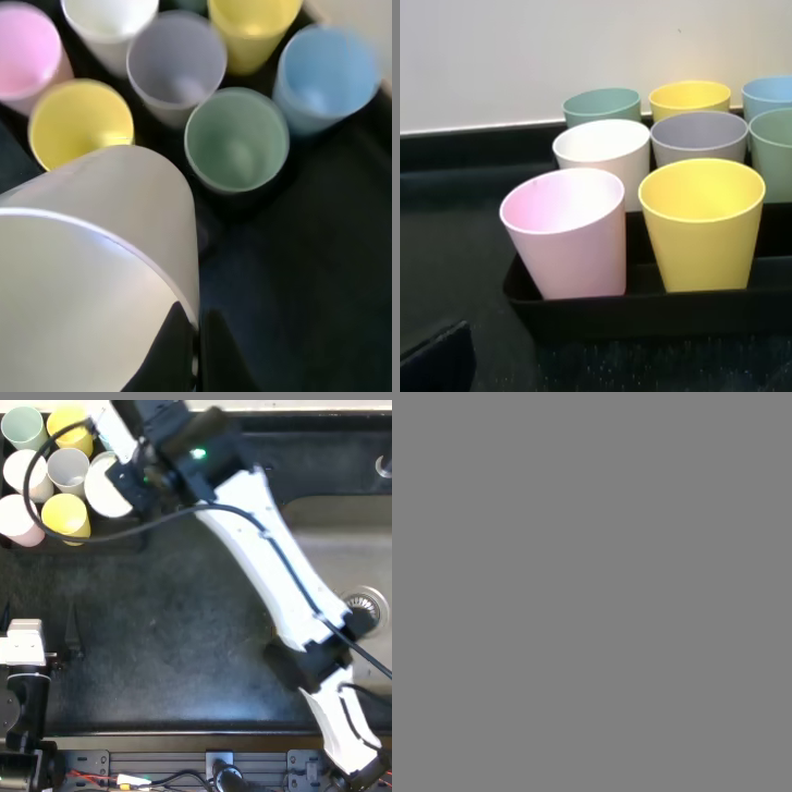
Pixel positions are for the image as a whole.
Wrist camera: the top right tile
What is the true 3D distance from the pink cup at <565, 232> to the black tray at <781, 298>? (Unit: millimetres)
131
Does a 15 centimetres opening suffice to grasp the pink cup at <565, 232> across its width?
yep
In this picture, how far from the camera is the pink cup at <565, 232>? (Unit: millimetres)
241
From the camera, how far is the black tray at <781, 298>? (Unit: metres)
0.262
